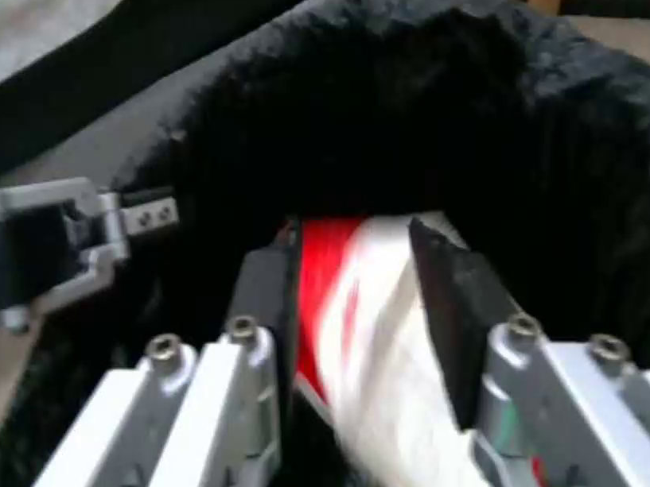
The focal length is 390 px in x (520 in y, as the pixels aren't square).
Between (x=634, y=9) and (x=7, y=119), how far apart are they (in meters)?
1.39

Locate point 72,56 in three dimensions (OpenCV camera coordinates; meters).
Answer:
(-0.372, -0.207, 0.570)

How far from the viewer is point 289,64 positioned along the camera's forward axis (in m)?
0.22

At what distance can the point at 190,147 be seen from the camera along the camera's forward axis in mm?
217

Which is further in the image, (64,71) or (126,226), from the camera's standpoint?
(64,71)

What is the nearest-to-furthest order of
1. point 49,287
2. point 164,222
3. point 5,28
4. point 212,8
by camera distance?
1. point 49,287
2. point 164,222
3. point 5,28
4. point 212,8

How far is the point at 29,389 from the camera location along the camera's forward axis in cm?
15.7

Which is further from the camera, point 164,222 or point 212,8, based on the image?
point 212,8

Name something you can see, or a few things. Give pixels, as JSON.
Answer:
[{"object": "packet", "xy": [371, 316]}]

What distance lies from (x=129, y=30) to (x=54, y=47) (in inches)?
4.60

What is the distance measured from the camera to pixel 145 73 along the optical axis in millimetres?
664

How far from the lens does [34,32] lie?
0.52 m

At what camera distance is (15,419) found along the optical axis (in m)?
0.15

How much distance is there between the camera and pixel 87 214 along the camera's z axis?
16.9 cm

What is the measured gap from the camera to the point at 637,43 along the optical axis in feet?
3.11

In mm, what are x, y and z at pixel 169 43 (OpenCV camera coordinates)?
(-273, -263, 681)

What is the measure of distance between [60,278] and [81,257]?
0.01 m

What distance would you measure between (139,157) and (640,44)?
1.18m
